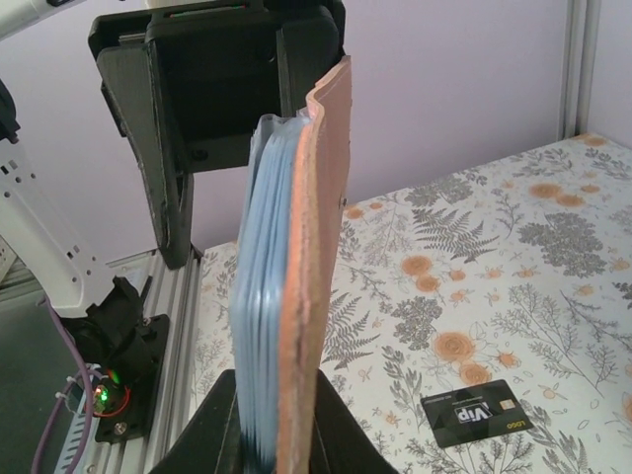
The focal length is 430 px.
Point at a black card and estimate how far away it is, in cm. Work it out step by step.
Location: (472, 414)
Endpoints: (430, 424), (518, 403)
Size in the image = √((518 − 430)² + (424 − 403)²) = 90 px
True size ≈ 8.5 cm
Depth = focal length × true size / size in the image = 430 × 8.5 / 90 = 40.6 cm
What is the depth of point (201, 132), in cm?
18.6
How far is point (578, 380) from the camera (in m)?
0.40
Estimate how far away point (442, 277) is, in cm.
55.4
